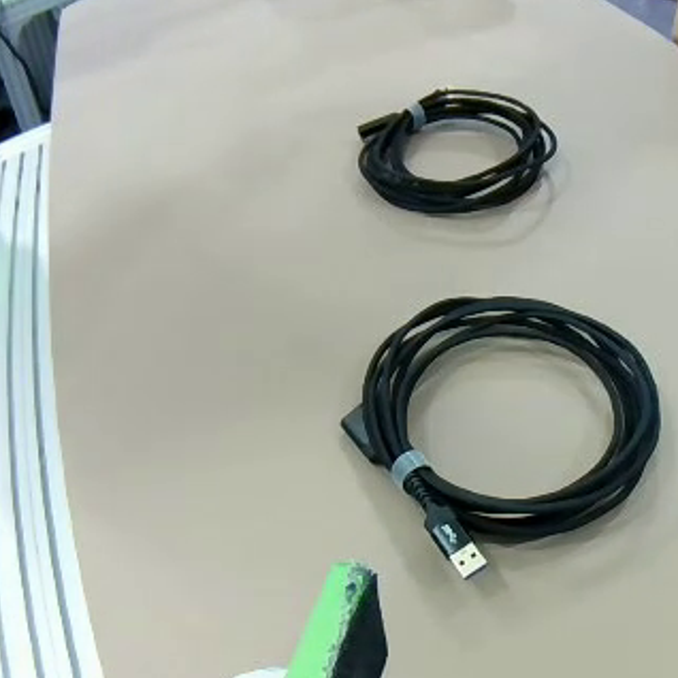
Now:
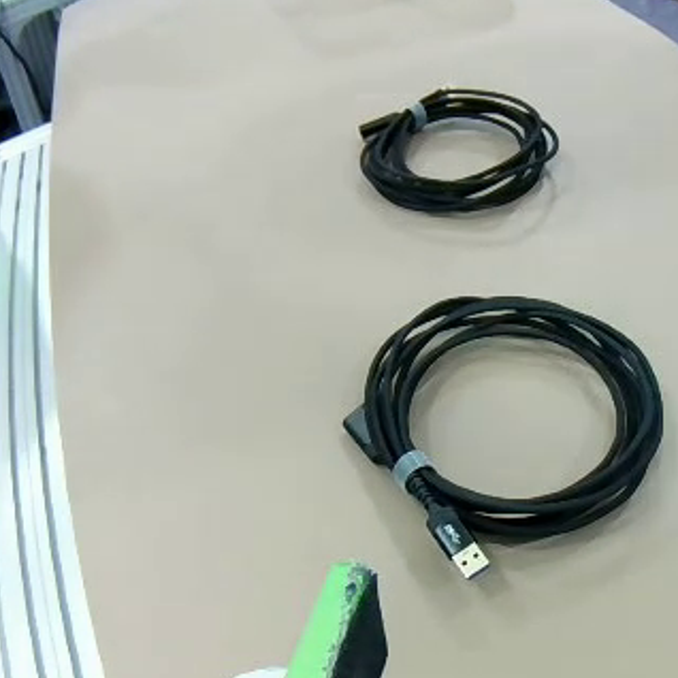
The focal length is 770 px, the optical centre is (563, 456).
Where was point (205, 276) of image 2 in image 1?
[204, 276]
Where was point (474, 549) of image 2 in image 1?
[471, 548]
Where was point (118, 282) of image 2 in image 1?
[117, 282]
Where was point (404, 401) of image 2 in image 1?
[401, 401]
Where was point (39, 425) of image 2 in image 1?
[38, 427]
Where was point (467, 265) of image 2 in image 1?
[465, 265]
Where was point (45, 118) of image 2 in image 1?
[44, 118]
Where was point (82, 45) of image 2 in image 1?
[81, 46]
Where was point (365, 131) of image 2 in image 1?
[364, 131]
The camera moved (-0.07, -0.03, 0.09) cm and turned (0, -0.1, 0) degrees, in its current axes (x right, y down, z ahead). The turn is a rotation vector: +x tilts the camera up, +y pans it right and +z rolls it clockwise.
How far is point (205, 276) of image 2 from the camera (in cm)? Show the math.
In image 1: (204, 276)
Lens distortion: too large to triangulate
Depth by eye ≈ 45.6 cm
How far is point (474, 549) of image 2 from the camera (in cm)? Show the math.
In image 1: (471, 548)
Lens distortion: small
Corrected for the turn = (471, 548) rotated by (0, 0.1, 0) degrees = (472, 548)
Parallax in x = 472 - 474 = -2 px, too small to triangulate
Depth by eye ≈ 33.0 cm
